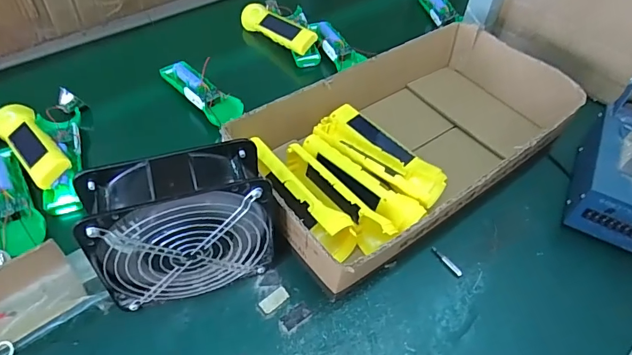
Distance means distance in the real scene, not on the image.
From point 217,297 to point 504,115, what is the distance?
0.509 meters

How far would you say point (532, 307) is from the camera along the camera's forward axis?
452 mm

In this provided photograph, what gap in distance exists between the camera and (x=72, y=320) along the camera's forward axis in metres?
0.405

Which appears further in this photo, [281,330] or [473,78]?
[473,78]

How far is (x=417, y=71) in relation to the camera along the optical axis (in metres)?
0.669

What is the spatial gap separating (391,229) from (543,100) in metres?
0.342

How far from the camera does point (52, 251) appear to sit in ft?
1.341

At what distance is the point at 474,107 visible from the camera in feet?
2.325

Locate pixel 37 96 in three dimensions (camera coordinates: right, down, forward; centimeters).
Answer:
(-49.0, -14.2, 74.5)

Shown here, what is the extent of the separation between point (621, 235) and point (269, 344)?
1.314ft

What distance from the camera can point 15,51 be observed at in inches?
27.75

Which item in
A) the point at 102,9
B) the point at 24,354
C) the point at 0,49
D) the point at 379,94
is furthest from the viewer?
the point at 102,9

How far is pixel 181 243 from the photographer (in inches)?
14.17

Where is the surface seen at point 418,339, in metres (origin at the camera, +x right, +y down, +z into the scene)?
(0.099, 0.156, 0.418)

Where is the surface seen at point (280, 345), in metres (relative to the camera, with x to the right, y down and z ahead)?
(-0.033, 0.157, 0.402)

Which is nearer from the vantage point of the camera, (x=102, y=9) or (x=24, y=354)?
(x=24, y=354)

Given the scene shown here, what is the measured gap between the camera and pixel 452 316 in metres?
0.435

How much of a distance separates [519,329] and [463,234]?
0.114 metres

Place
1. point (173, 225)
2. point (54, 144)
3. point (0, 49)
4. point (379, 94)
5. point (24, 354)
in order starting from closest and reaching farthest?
1. point (173, 225)
2. point (24, 354)
3. point (54, 144)
4. point (379, 94)
5. point (0, 49)

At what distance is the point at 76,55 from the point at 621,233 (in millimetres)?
868

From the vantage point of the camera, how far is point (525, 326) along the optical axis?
1.436 feet

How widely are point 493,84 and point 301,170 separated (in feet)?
1.156

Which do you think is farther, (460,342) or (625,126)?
(625,126)
